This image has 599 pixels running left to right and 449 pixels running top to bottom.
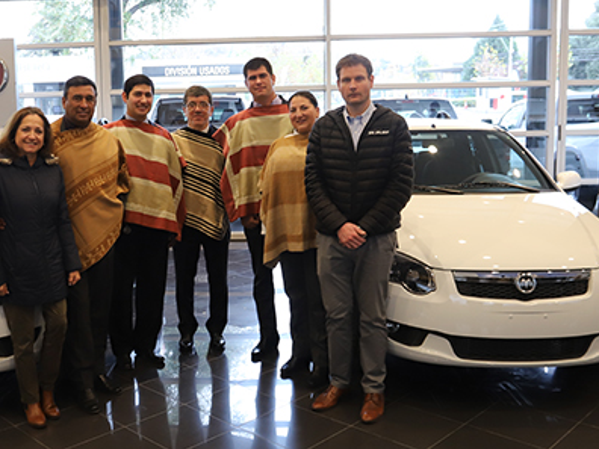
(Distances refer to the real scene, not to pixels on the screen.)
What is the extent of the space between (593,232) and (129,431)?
2513 millimetres

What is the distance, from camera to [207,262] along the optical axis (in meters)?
4.45

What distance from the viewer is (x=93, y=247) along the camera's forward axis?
3624 mm

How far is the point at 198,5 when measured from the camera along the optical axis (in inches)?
378

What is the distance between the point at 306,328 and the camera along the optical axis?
13.8 feet

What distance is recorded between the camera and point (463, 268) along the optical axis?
351 cm

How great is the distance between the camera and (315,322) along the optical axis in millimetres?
3980

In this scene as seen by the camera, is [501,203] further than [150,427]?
Yes

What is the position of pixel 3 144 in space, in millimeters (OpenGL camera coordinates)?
(-1343, 365, -3231)

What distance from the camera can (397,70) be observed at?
9.73m

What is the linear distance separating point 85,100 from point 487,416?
250cm

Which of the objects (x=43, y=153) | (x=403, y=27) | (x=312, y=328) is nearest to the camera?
(x=43, y=153)

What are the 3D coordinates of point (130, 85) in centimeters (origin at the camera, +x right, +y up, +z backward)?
(-92, 76, -394)

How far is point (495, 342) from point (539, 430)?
444 mm

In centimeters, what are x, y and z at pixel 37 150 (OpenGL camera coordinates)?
(-121, 34, -331)

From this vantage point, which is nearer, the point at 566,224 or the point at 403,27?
the point at 566,224

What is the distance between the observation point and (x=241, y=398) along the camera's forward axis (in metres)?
3.82

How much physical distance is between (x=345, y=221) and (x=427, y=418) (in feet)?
3.41

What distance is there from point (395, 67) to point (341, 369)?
22.0ft

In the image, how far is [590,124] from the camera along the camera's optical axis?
32.8 ft

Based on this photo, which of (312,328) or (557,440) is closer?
(557,440)

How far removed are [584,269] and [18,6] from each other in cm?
848

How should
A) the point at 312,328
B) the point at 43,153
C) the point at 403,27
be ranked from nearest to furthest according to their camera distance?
the point at 43,153
the point at 312,328
the point at 403,27
